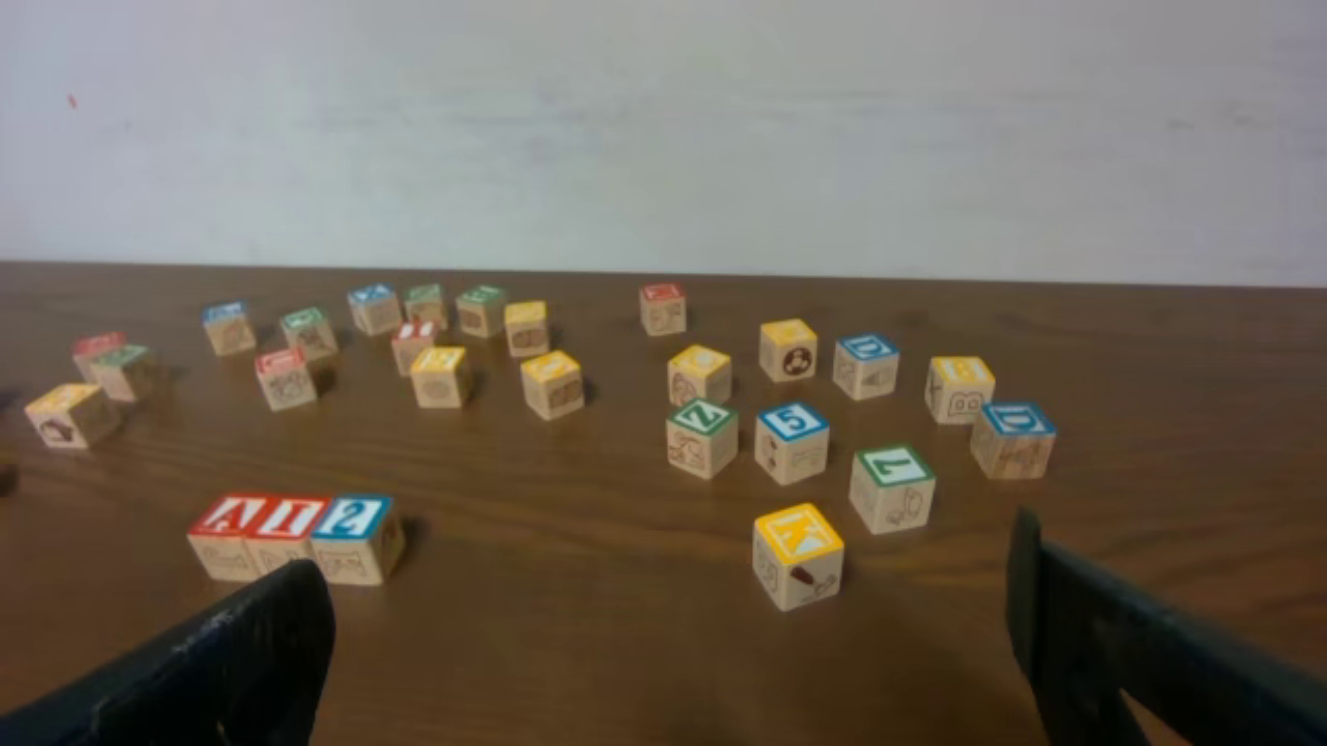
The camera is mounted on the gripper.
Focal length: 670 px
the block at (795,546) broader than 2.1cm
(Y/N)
Y
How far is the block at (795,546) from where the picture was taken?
29.3cm
